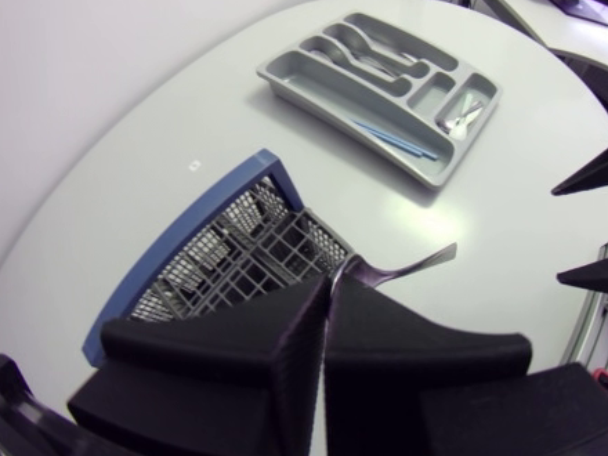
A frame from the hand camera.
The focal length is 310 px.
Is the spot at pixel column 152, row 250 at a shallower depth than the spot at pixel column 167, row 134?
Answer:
yes
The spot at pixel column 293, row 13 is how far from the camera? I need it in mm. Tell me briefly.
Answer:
Close to 659 millimeters.
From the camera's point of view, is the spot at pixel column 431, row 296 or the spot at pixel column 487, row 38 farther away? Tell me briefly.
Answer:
The spot at pixel column 487, row 38 is more distant.
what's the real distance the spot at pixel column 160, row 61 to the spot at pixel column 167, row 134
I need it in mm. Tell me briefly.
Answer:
Looks like 206 millimeters.
